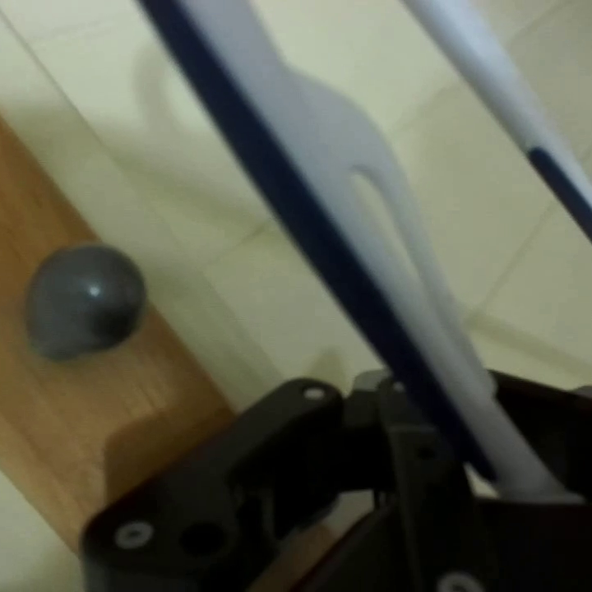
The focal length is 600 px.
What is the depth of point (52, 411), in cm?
12.1
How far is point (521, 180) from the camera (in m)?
0.342
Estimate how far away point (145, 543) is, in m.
0.085
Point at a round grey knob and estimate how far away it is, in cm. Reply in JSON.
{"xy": [88, 282], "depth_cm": 10.2}
